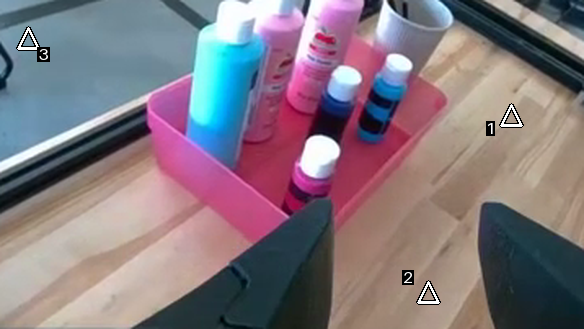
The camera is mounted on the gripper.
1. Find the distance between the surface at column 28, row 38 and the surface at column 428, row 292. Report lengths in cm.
180.7 centimeters
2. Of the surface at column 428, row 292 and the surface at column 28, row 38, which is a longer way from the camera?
the surface at column 28, row 38
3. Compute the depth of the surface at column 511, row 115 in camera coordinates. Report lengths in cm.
66.3 centimeters
